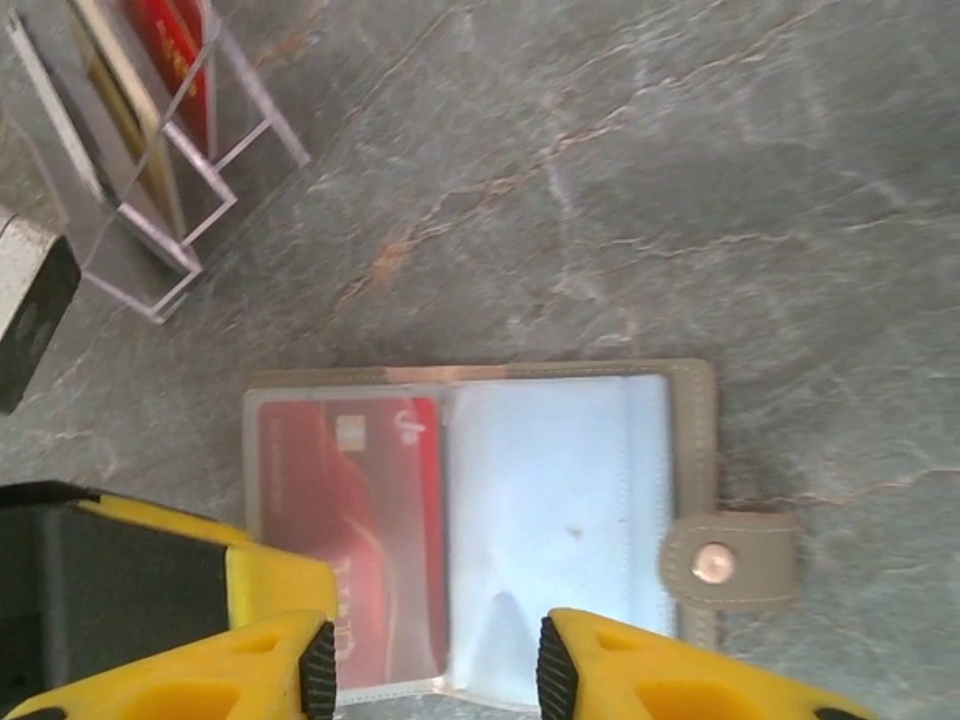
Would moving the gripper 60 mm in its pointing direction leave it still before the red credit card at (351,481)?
yes
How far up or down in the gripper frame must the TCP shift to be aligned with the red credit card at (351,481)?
down: 37 mm
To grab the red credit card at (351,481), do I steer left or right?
left
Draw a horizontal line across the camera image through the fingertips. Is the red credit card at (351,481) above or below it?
above
